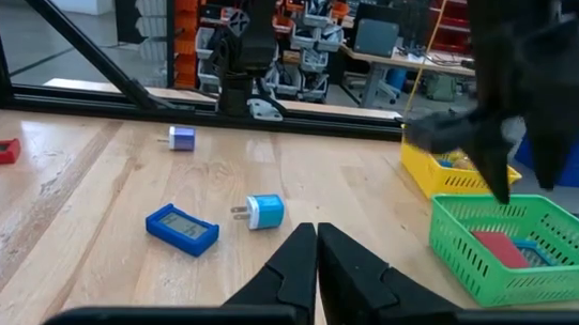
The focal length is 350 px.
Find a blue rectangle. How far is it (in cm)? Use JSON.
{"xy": [192, 245], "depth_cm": 31.0}
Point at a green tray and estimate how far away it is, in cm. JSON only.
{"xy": [532, 219], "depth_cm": 38.5}
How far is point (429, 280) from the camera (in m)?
0.329
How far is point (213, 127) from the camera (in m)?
0.582
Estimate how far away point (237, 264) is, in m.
0.313
